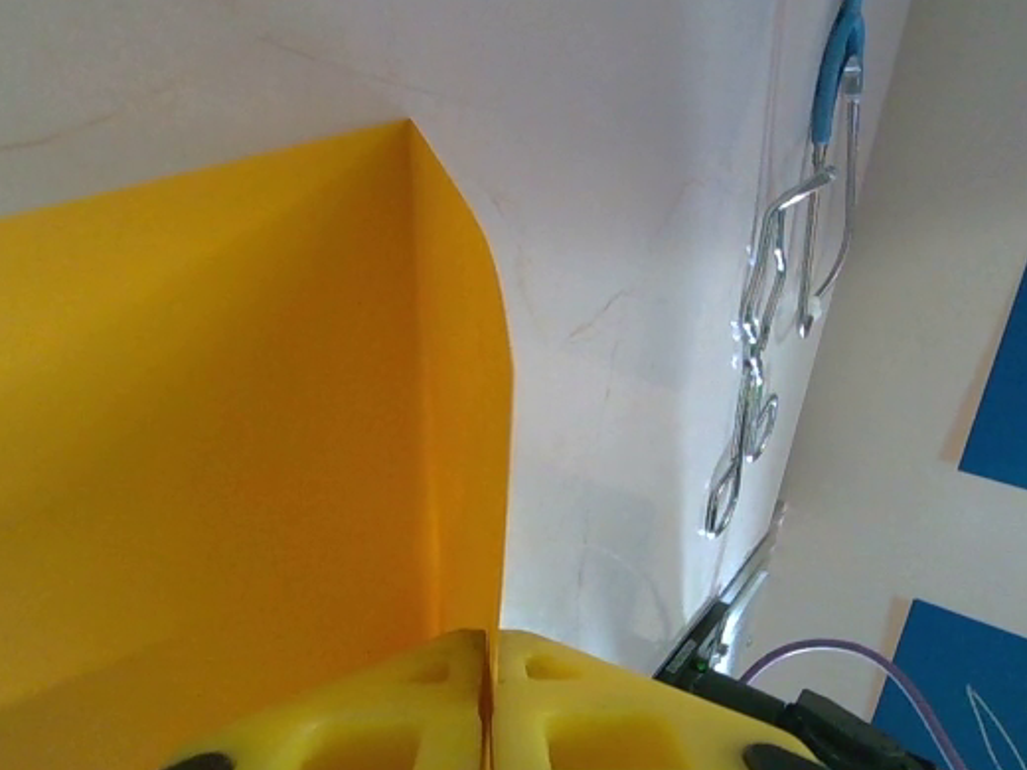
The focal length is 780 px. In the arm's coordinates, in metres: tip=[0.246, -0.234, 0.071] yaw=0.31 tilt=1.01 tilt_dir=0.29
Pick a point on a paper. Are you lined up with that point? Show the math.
Paper: pixel (200, 482)
Where the gripper would land if lowered straight down: (182, 521)
Gap right in the picture ≈ 0.005 m
Gap up in the picture ≈ 0.005 m
Picture right, in the arm's axes = (cos(yaw), sin(yaw)) = (cos(0.31), sin(0.31)) = (0.952, 0.305)
Picture up, in the arm's axes = (-sin(yaw), cos(yaw)) = (-0.305, 0.952)
Move = gap right × picture right + gap up × picture up = 0.005 × (0.952, 0.305) + 0.005 × (-0.305, 0.952) = (0.003, 0.006) m
Goal = tip + move = (0.246, -0.234) + (0.003, 0.006) = (0.249, -0.228) m
Length of the move = √(0.003² + 0.006²) = 0.007 m
Lined up (within 0.02 m)? 0.007 < 0.02, so yes
